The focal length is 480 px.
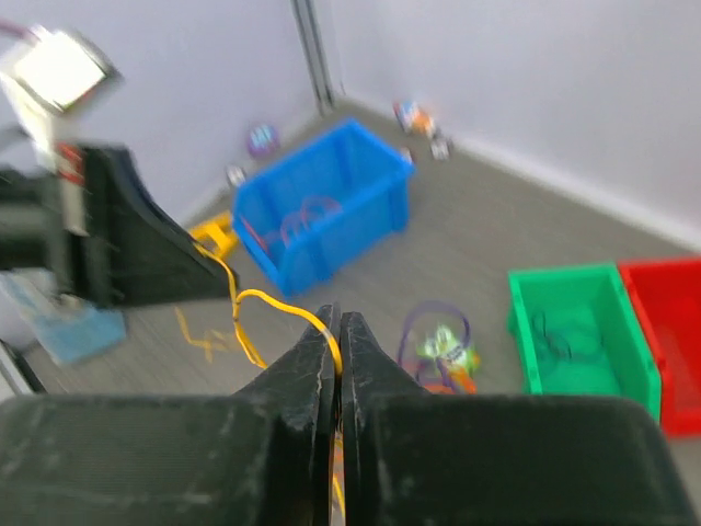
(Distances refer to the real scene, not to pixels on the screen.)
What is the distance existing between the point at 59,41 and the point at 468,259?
53.7 centimetres

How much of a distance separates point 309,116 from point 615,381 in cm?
71.5

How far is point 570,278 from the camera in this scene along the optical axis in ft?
1.793

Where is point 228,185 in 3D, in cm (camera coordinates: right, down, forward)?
(-23.7, -15.0, 91.8)

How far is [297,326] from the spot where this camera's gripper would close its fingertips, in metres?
0.509

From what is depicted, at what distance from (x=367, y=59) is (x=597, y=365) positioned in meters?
0.622

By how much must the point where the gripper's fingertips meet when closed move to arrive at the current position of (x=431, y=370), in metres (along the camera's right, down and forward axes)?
(0.102, 0.115, 0.431)

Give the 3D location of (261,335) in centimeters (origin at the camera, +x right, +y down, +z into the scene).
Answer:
(-12.3, 10.0, 64.9)

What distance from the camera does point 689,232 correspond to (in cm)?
63.0

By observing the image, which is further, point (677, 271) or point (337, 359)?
point (677, 271)

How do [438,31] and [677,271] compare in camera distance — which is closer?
[677,271]

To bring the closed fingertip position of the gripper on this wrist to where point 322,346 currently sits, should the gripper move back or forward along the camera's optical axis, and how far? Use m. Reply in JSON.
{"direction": "back", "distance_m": 0.042}

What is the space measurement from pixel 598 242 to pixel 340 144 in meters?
0.395

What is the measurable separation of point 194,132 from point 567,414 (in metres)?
0.862

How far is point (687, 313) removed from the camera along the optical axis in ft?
1.861

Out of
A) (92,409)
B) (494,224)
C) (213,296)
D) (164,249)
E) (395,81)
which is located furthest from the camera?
(395,81)

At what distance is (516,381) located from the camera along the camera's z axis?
21.88 inches

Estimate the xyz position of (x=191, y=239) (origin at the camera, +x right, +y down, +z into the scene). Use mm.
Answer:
(-107, -16, 316)

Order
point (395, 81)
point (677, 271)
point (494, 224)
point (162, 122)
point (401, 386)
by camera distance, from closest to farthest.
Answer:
1. point (401, 386)
2. point (677, 271)
3. point (494, 224)
4. point (162, 122)
5. point (395, 81)

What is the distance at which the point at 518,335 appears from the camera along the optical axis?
1.767 ft

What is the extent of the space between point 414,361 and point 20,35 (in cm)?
62.5

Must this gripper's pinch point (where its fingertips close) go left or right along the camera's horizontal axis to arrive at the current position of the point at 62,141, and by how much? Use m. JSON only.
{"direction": "left", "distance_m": 0.157}

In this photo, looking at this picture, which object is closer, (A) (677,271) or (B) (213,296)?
(B) (213,296)

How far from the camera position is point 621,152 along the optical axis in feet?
2.065

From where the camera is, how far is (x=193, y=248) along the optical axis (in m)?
0.311

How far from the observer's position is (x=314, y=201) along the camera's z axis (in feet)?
2.503

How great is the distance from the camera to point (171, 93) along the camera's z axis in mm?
748
